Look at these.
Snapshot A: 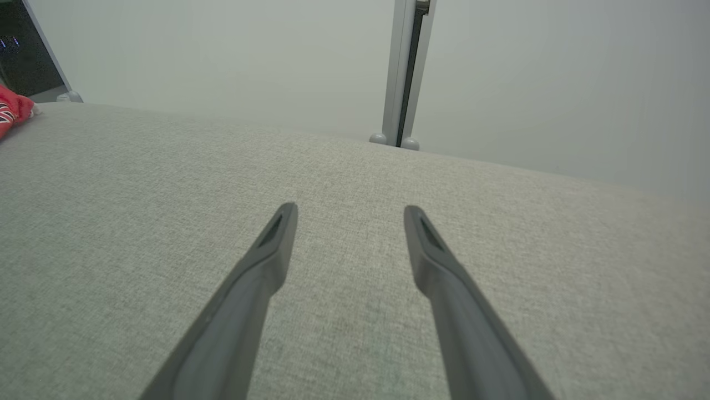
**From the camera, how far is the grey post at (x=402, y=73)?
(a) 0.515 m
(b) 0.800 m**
a

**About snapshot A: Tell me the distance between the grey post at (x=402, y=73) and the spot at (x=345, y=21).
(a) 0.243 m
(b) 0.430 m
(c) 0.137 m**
c

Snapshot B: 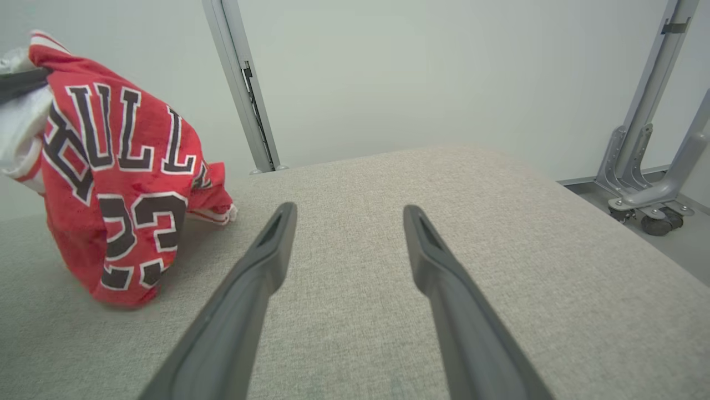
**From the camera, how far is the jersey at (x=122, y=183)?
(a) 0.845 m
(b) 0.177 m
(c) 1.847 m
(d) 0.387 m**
b

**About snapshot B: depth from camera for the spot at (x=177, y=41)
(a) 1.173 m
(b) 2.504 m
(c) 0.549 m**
c

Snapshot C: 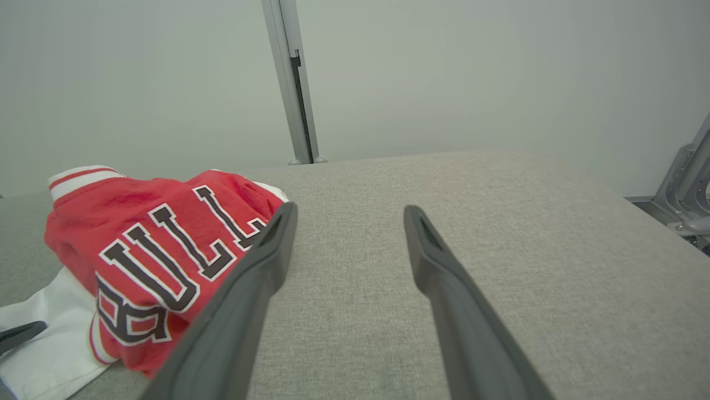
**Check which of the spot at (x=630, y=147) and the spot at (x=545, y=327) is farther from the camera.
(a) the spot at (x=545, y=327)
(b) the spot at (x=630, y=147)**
b

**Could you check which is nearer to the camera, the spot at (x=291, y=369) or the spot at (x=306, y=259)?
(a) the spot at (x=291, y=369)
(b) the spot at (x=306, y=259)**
a

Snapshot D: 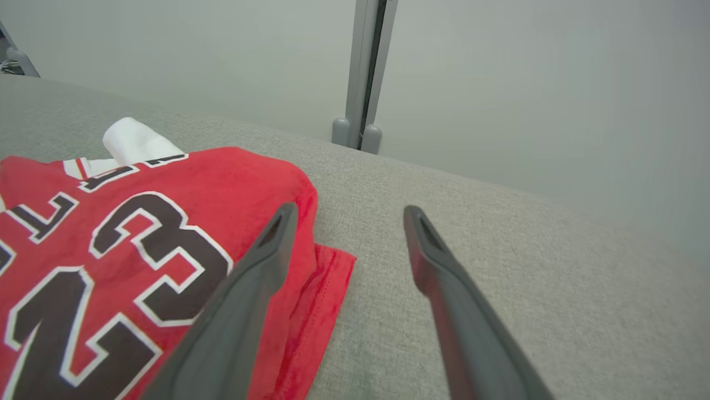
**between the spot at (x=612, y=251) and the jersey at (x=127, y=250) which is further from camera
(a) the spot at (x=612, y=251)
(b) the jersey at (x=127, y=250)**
a

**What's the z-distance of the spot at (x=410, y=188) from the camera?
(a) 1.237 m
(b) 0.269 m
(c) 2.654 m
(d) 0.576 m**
b

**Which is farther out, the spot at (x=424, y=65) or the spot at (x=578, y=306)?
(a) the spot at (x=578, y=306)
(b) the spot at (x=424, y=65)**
b

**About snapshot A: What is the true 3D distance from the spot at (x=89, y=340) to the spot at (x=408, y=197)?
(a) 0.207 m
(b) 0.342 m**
a

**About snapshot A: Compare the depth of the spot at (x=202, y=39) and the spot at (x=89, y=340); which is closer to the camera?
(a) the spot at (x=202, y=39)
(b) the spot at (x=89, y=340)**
b

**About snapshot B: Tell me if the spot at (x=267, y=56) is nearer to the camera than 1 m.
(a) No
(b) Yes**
b

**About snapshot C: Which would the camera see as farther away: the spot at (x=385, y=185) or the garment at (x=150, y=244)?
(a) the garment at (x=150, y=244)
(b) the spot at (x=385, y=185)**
b

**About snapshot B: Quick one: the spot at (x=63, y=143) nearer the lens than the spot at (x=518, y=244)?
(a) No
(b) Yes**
b

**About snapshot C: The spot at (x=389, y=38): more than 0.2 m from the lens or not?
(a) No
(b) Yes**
b

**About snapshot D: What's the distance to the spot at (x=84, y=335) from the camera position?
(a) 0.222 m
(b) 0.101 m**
b

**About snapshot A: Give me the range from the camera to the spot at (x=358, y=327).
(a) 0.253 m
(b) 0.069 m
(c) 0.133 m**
c

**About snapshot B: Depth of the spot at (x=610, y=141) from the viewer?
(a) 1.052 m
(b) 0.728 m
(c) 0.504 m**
b

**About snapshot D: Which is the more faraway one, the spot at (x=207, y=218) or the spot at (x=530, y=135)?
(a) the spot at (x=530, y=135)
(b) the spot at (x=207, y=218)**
a

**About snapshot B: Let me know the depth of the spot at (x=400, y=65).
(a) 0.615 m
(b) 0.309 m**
a

